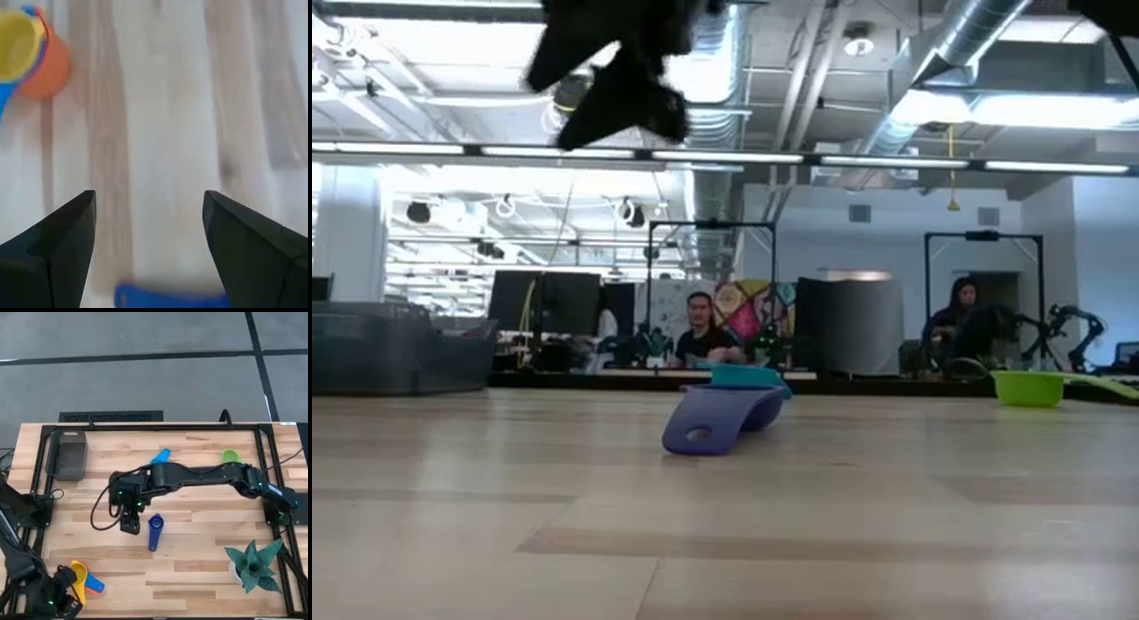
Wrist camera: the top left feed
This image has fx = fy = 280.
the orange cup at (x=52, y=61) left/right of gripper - left
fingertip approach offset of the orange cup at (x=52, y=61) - 0.207 m
